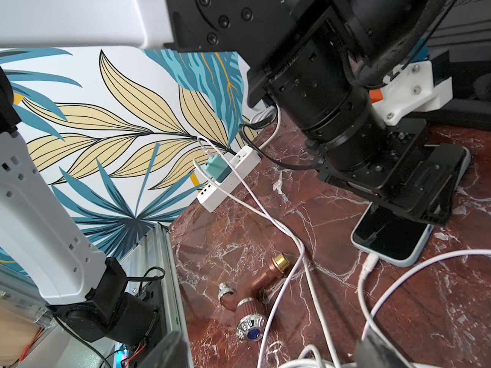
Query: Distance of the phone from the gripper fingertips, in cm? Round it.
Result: around 22 cm
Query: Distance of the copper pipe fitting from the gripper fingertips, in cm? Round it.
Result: around 24 cm
